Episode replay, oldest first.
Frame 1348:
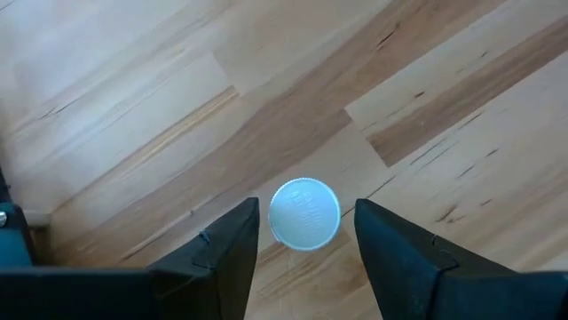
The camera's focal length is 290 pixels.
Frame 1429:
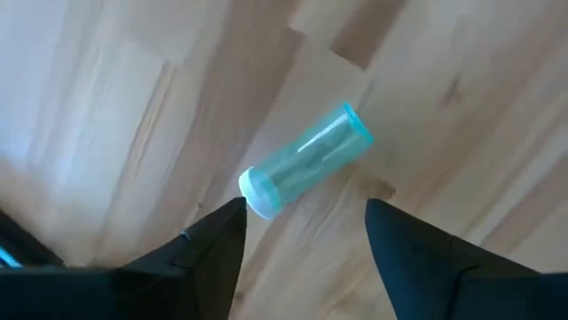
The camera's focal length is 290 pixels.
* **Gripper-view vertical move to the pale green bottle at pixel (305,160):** up
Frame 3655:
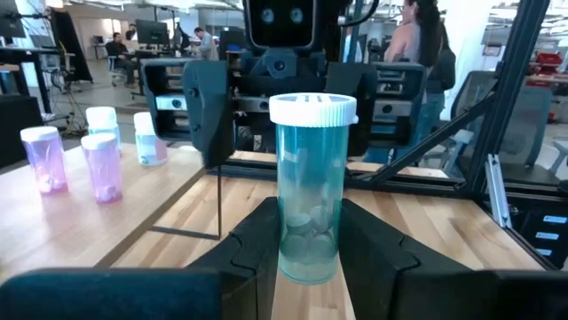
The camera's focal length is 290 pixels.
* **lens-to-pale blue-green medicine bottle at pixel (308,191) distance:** 9.0 centimeters
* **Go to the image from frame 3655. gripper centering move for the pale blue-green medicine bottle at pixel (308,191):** 0.3 centimeters to the left, then 1.6 centimeters up
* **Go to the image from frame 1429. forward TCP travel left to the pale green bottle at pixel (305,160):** 2.8 centimeters
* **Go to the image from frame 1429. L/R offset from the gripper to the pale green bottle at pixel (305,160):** 0.1 centimeters to the left
